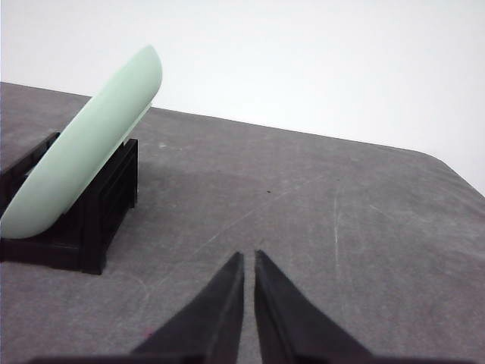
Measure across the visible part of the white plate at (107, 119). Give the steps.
True size ≈ 17.0 cm
Opposite edges: (12, 237), (156, 55)
Size in the image = √((156 − 12)² + (237 − 55)²) = 232 px
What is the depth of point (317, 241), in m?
0.386
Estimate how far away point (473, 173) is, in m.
0.775
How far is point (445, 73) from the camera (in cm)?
67.9
